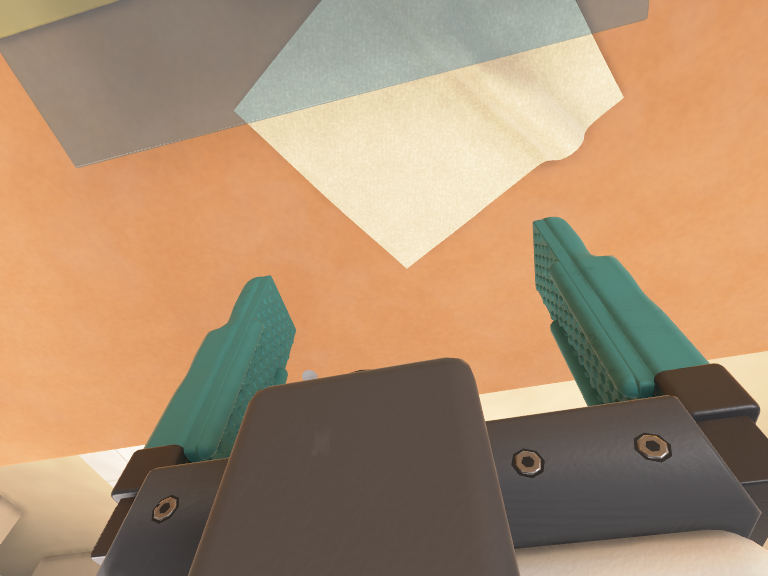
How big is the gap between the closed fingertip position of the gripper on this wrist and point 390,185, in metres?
0.181

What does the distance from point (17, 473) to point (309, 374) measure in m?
2.508

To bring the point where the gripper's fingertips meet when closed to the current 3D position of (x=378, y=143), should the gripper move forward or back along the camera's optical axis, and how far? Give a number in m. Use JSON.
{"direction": "forward", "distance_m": 0.147}

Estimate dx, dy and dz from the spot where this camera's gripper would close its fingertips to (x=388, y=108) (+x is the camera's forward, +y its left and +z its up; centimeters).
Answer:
(13.3, 0.4, 12.1)

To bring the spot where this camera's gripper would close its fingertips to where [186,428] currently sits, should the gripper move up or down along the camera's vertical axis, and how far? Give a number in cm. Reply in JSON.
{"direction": "down", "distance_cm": 3.6}

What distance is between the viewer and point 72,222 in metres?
0.344

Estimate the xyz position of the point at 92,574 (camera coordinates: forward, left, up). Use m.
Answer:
(2.127, 1.473, -1.448)

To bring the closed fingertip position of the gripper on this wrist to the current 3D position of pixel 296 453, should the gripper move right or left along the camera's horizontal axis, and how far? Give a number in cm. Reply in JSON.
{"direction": "left", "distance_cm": 1.8}

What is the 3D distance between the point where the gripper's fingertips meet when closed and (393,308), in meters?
0.233

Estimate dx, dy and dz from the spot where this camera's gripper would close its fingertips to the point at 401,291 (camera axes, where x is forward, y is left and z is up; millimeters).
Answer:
(221, -8, -6)

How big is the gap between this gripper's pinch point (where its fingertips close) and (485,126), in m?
0.190

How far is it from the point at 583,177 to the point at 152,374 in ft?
1.474

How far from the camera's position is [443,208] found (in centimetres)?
33.3

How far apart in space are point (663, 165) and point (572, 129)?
88 millimetres

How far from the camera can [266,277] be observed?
0.510ft

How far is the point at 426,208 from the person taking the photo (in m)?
0.333

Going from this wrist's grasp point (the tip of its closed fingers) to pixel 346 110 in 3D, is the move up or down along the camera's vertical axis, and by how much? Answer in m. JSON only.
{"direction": "up", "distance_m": 0.120}

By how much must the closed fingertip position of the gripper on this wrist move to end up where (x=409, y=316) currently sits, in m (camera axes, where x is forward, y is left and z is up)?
(0.237, -0.017, -0.030)

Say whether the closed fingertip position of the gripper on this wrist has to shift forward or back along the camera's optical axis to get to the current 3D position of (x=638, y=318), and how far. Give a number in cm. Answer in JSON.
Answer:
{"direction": "back", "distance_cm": 6.3}

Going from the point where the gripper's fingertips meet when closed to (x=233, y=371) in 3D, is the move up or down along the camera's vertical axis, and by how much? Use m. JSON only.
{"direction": "down", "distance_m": 0.026}
